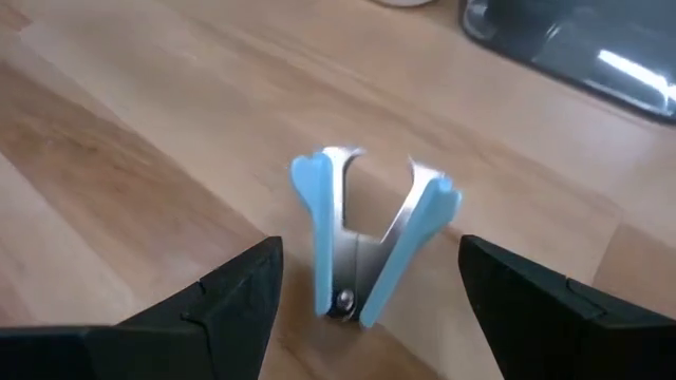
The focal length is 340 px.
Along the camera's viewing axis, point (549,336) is 6.8 centimetres out.
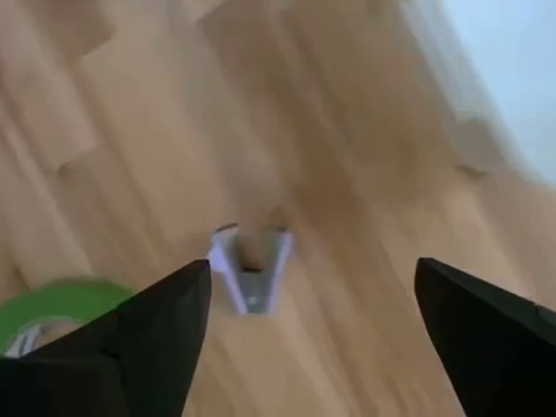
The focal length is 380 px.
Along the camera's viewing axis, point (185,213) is 22.9 centimetres out.
